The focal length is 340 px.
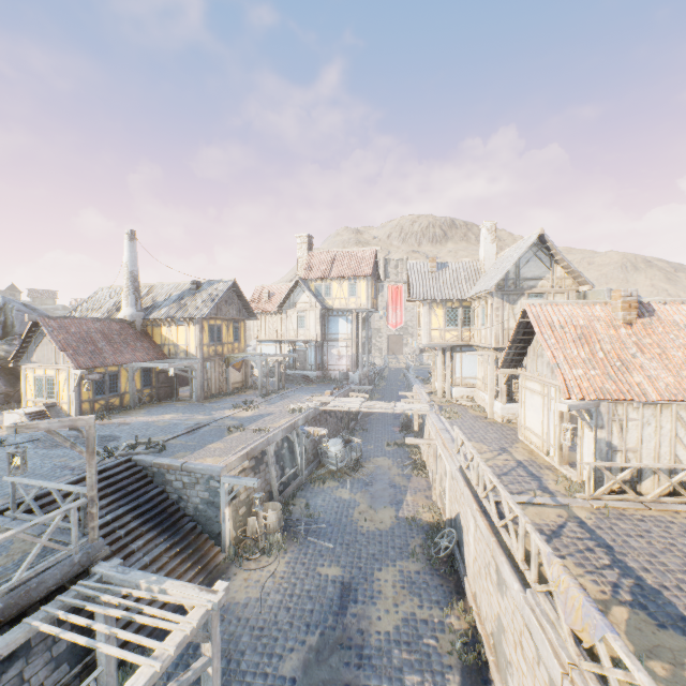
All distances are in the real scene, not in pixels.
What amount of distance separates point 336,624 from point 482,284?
17747 millimetres

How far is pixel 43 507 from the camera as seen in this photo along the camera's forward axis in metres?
10.4

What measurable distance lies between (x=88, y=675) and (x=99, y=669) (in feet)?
1.86

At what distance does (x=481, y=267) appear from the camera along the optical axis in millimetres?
23812

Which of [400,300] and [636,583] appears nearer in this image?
[636,583]

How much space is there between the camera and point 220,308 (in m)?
25.8

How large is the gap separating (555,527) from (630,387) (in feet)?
15.9

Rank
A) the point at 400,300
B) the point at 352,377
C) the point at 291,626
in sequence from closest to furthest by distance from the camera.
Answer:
the point at 291,626 → the point at 352,377 → the point at 400,300

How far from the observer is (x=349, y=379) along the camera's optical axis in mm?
32781

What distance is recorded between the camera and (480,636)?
29.7 ft

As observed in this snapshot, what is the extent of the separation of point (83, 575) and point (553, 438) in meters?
14.6

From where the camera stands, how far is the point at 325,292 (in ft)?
107

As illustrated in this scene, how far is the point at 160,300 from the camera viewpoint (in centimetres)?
2614

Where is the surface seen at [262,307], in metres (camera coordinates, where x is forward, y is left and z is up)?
(35.94, 8.48, 3.76)

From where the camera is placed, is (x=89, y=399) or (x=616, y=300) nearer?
(x=616, y=300)

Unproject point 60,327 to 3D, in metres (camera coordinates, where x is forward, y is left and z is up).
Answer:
(19.64, 16.17, 0.89)

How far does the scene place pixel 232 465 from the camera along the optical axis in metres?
13.1

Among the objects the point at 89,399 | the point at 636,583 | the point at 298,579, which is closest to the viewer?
the point at 636,583

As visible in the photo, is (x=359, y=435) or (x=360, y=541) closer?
(x=360, y=541)

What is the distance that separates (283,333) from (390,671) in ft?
91.9

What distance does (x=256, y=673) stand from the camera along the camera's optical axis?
828 centimetres

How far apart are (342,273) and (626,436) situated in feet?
83.1

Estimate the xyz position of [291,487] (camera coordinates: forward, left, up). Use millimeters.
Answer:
(17266, 2617, -7257)
